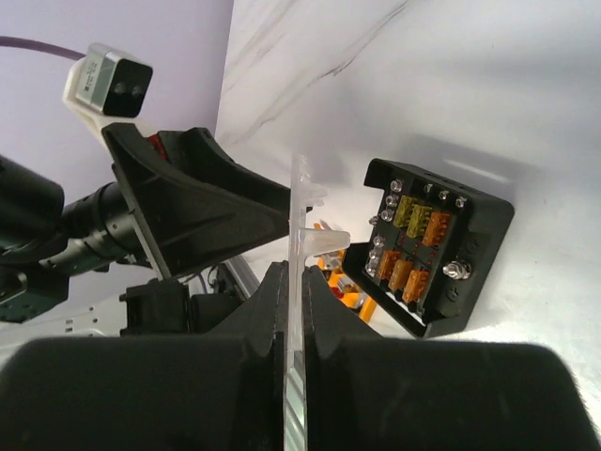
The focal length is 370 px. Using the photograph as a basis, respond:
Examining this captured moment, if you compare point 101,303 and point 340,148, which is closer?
point 340,148

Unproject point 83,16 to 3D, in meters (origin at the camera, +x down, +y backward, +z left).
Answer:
(-0.337, -0.580, 0.350)

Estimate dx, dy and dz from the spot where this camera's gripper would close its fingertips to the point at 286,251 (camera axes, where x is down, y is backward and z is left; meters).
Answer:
(0.009, -0.283, 0.013)

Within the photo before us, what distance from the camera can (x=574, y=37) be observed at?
0.173m

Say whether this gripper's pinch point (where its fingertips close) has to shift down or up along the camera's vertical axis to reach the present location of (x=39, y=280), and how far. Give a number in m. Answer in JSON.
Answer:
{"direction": "down", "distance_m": 0.022}

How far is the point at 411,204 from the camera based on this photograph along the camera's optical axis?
0.724 ft

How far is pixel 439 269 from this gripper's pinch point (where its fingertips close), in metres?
0.099

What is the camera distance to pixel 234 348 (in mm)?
34

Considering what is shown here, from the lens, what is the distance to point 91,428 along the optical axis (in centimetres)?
2.9

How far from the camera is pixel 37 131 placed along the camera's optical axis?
2.035ft

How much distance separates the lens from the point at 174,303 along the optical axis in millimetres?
484

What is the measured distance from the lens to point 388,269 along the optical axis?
0.235m

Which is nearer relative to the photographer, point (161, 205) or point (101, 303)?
point (161, 205)

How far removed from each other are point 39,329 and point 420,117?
18.66 inches

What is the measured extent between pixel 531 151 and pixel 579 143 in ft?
0.072

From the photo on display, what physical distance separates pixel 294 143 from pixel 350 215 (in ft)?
0.464

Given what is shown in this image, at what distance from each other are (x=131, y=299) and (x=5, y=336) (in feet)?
0.458

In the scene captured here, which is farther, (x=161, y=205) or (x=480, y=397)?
(x=161, y=205)

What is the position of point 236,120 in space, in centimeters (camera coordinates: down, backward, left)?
(-17.6, -60.5, 11.0)

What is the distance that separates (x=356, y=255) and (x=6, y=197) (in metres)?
0.225

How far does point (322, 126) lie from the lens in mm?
367

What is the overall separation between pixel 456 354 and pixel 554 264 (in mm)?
180

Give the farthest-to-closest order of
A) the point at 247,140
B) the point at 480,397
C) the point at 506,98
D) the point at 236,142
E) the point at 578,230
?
the point at 236,142 → the point at 247,140 → the point at 506,98 → the point at 578,230 → the point at 480,397

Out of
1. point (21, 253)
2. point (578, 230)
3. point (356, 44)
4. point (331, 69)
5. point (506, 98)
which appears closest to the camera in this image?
point (578, 230)

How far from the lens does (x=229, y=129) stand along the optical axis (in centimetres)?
63.6

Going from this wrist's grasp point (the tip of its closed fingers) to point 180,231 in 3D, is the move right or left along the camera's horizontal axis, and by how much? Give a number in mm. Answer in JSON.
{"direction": "left", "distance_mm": 69}

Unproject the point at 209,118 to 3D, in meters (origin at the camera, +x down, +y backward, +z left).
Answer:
(-0.218, -0.735, 0.187)
